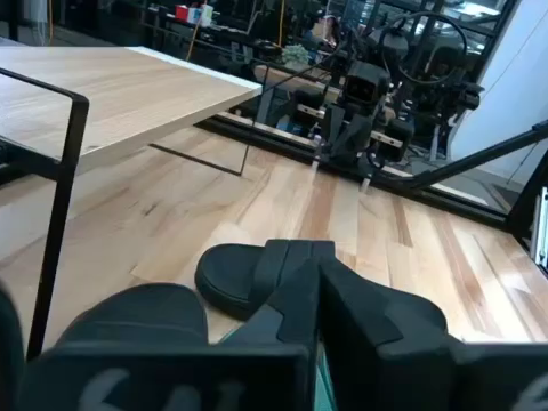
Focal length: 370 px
Measured from the camera, the point at (x=107, y=296) is 12.2 inches away.
As far as I can tell, the point at (x=411, y=183) is 29.1 inches from the camera.
Looking at the point at (x=73, y=188) and the point at (x=442, y=230), the camera sits closer to the point at (x=73, y=188).
Measured from the camera, the closer of the point at (x=377, y=139) and the point at (x=152, y=41) is the point at (x=377, y=139).
A string stretched from the point at (x=377, y=139) to the point at (x=107, y=296) would measure 16.8 inches.
Going straight from the point at (x=349, y=300) to the point at (x=152, y=41) covers 202.5 inches.
